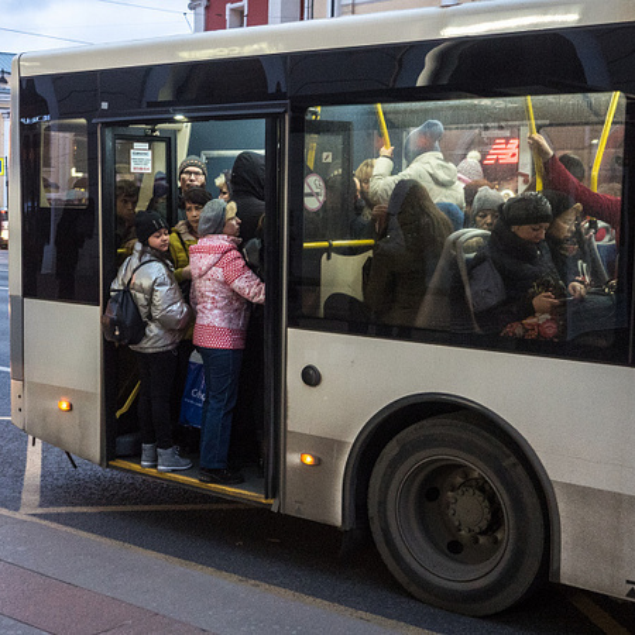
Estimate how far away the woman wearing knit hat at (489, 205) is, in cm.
453.9
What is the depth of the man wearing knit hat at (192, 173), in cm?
643.0
